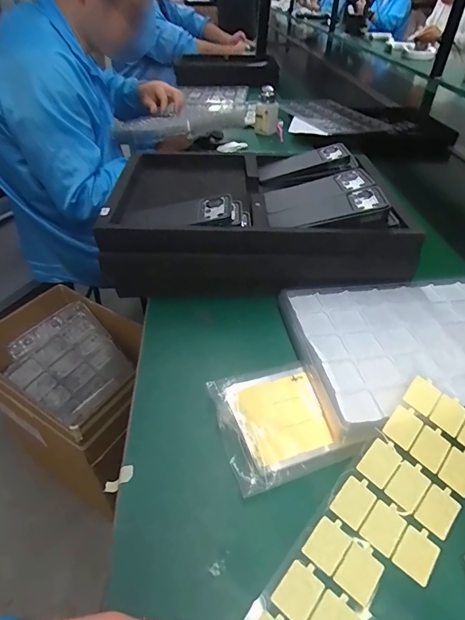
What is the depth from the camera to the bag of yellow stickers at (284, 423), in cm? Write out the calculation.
Edge pixels: (239, 488), (364, 439)
Real span parallel to the image plane ~ 13.6 cm
Span in pixels = sqrt((364 - 239)**2 + (488 - 439)**2) = 134 px
Focal length ~ 380 px
Depth = focal length * real span / span in pixels = 380 * 13.6 / 134 = 38.6 cm
